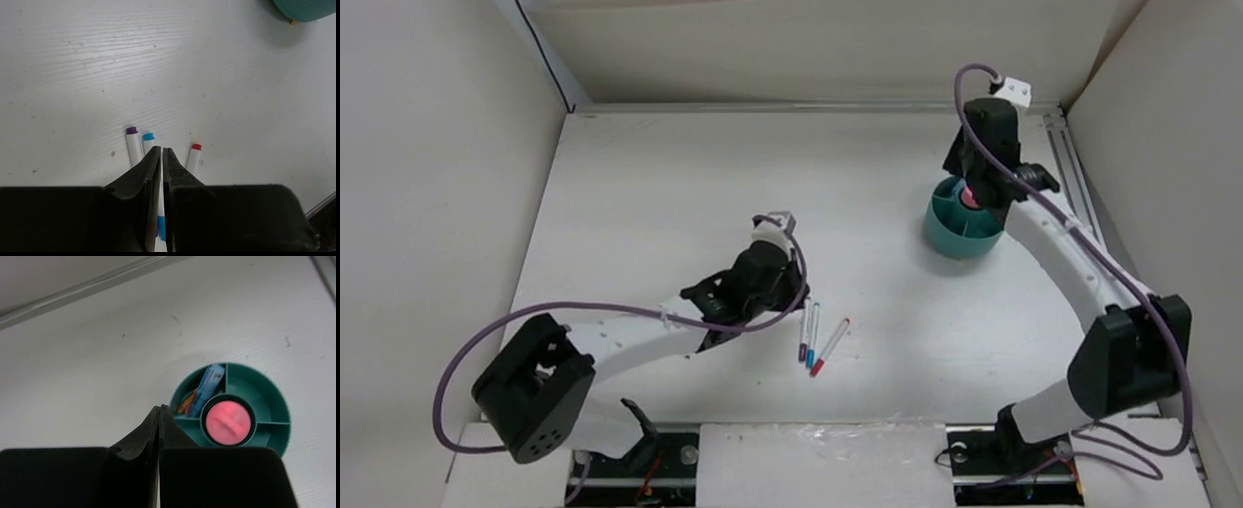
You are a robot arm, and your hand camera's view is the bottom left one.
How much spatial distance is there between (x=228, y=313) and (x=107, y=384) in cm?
26.2

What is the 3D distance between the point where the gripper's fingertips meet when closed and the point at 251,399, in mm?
191

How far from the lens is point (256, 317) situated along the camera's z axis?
36.6 centimetres

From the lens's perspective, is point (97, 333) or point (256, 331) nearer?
point (256, 331)

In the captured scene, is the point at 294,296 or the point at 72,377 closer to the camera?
the point at 294,296

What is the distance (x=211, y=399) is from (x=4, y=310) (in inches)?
20.75

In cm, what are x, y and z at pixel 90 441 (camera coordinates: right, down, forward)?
(-14.4, 10.7, 37.9)

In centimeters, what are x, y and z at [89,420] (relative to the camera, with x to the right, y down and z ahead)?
(-14.9, 6.8, 38.7)

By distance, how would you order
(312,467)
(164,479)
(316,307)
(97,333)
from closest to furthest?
(164,479) < (312,467) < (316,307) < (97,333)

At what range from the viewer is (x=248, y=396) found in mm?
298

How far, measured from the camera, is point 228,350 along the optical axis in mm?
364

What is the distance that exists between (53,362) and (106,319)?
139 millimetres

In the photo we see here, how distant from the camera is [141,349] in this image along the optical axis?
39.4cm

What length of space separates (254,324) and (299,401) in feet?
0.487

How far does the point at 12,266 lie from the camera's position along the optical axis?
0.383m

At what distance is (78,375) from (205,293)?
0.293m

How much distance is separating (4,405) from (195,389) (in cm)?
40.2

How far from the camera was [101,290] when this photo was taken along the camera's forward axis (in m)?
0.439

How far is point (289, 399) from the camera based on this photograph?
0.332 m

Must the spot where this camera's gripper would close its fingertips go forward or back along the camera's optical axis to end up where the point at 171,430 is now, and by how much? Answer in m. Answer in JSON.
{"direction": "back", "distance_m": 0.052}

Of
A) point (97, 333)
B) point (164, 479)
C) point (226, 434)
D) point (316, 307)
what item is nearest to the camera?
point (164, 479)

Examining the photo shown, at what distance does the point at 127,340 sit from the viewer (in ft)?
1.322

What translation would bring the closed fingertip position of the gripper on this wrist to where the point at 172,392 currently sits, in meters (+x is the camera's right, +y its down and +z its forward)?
(0.011, -0.003, 0.219)

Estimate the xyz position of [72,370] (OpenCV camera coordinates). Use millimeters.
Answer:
(-193, -27, 413)

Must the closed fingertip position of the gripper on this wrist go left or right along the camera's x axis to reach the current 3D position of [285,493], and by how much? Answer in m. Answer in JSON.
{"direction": "right", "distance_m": 0.022}

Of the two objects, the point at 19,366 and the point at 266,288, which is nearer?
the point at 266,288

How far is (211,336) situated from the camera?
375 millimetres
